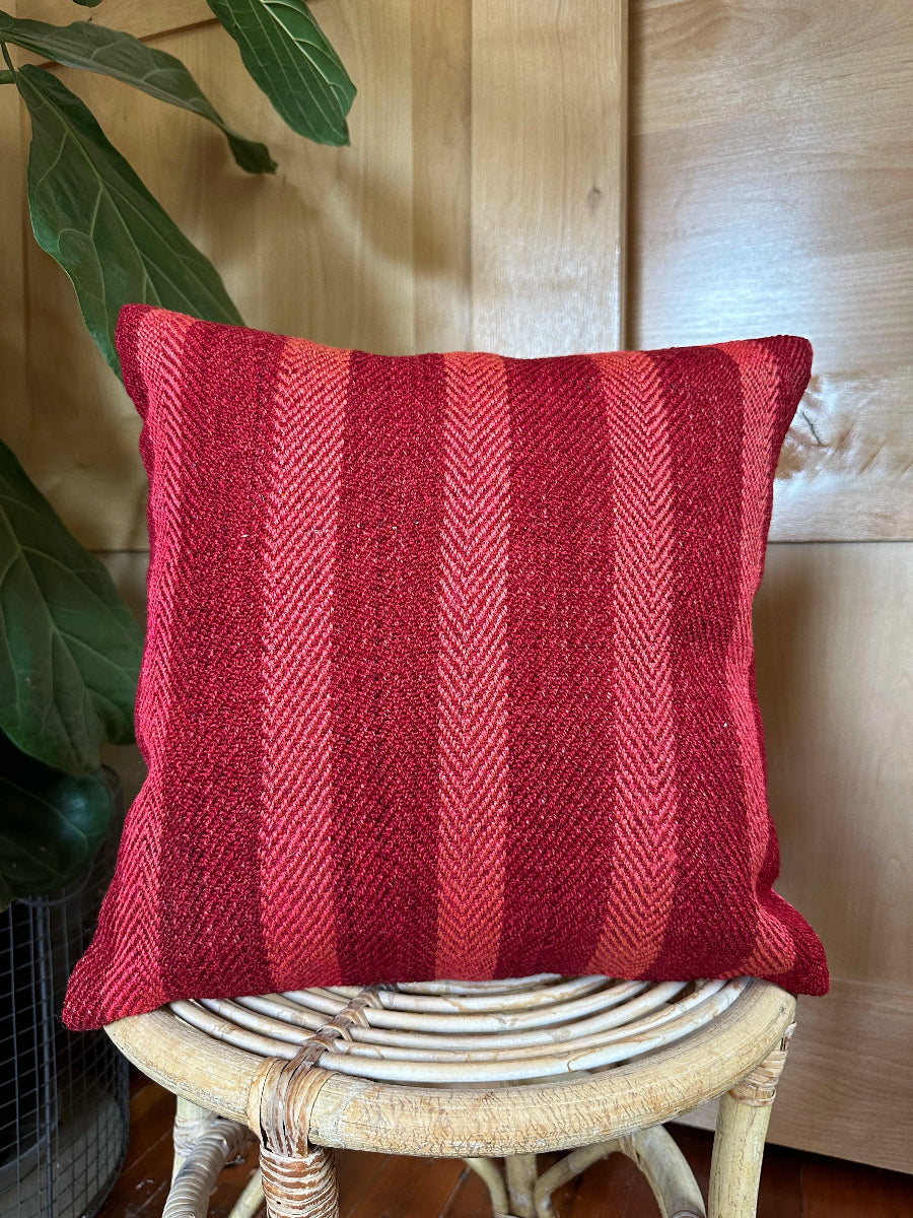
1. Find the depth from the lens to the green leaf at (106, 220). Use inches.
35.1in
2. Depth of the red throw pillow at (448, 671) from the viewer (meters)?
0.630m
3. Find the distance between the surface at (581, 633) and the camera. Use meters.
0.637m
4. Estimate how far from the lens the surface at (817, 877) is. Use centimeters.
106.1cm
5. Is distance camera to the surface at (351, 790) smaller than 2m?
Yes
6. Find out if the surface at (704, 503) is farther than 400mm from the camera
Yes
